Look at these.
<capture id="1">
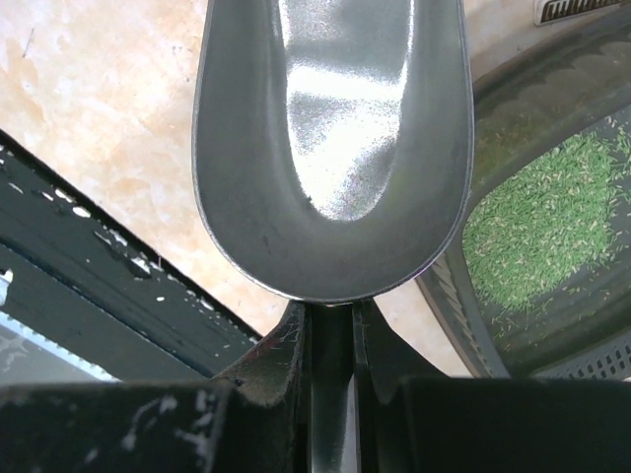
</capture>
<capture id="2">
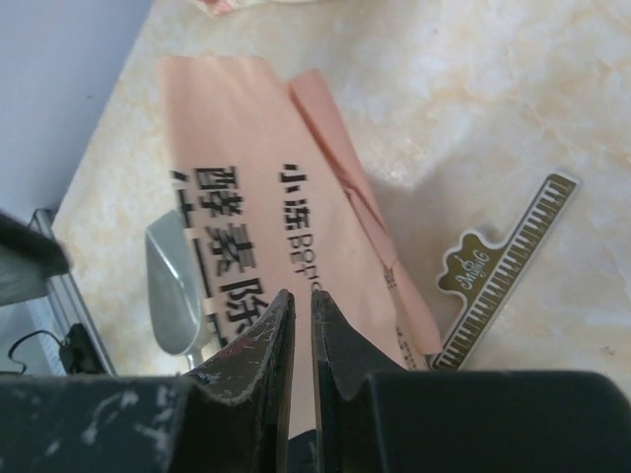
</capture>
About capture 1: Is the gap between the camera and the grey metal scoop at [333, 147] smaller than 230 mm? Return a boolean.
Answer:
true
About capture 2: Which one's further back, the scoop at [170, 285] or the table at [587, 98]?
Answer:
the scoop
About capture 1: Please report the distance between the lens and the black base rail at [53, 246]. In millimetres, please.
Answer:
349 mm
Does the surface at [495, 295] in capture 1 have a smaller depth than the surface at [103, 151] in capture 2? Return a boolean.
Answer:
true
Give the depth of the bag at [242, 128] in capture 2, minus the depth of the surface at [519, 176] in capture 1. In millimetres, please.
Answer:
-164 mm
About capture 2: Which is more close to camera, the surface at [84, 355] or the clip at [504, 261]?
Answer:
the clip at [504, 261]
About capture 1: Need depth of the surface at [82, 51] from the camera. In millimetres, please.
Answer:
292 mm
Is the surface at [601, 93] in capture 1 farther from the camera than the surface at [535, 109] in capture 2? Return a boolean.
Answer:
false
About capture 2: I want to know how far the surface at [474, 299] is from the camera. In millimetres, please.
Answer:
273 mm
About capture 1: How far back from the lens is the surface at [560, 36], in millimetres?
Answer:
265 mm
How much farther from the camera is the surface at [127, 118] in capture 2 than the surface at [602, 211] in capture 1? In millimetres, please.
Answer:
127 mm
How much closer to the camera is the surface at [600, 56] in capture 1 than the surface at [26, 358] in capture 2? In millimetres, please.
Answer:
428 mm
